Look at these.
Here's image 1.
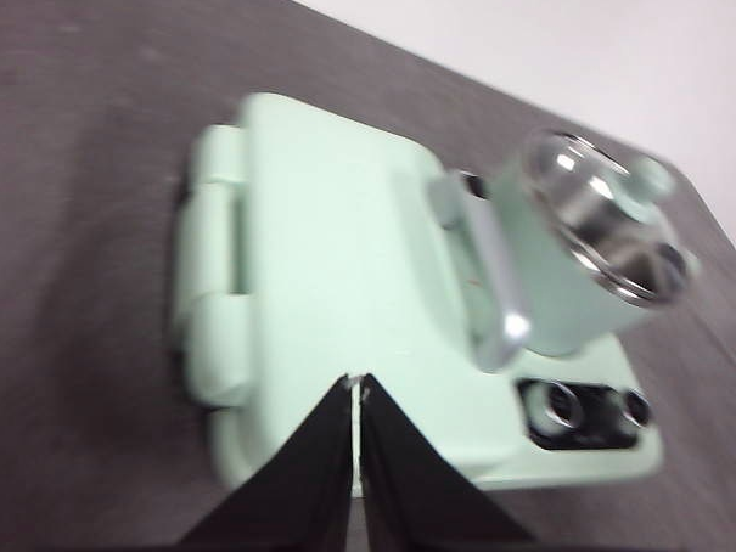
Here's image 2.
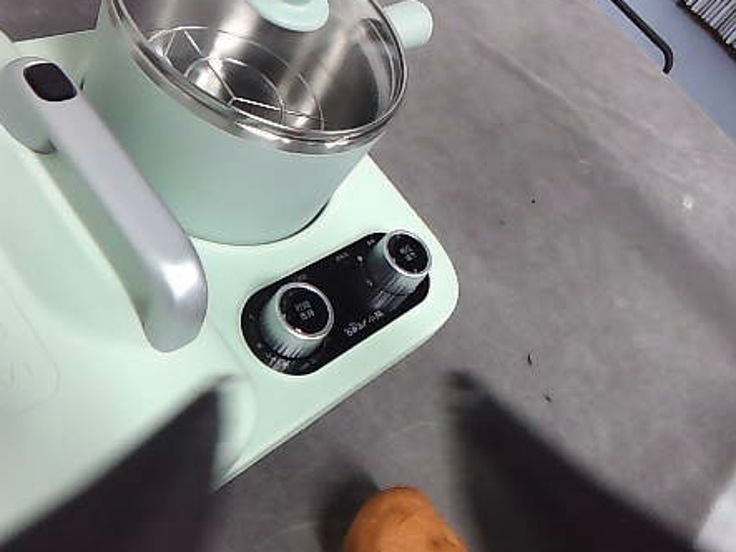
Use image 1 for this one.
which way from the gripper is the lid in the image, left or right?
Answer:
right
